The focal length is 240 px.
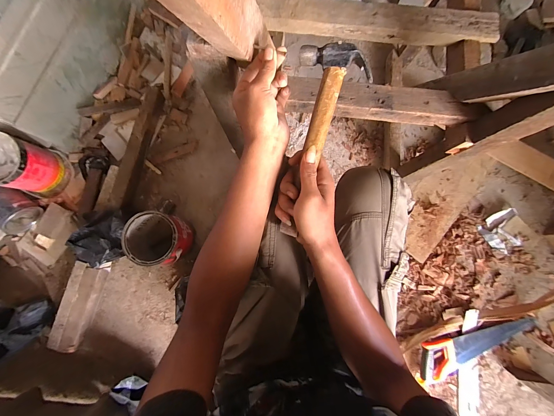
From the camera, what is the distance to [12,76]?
68.6 cm

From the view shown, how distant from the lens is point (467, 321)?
0.770m

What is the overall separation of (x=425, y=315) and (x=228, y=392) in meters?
0.703

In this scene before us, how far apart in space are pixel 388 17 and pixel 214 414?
32.04 inches

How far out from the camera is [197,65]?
0.348 m

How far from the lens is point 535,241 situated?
2.720 ft

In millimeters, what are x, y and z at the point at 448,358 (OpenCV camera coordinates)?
(538, 473, 748)

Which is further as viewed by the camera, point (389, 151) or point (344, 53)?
point (389, 151)

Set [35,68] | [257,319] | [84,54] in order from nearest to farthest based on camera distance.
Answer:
[257,319] → [35,68] → [84,54]

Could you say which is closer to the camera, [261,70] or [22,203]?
[261,70]

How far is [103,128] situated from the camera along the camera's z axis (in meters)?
0.835

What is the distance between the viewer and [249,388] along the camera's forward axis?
363 mm

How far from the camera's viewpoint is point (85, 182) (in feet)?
2.632

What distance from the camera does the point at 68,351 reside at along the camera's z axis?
0.694 metres

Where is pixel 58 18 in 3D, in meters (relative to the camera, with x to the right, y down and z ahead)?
(-0.673, -0.583, 0.733)

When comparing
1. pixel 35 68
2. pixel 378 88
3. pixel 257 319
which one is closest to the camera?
pixel 257 319

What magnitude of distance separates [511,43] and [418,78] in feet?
1.196

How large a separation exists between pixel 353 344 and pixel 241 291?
0.616ft

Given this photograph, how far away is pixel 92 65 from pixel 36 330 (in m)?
0.860

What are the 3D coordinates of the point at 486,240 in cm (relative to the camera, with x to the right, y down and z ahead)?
(72.1, 11.0, 81.8)

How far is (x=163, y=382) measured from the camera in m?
0.243

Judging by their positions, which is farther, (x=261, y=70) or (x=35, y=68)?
(x=35, y=68)

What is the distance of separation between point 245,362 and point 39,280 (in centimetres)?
83.5
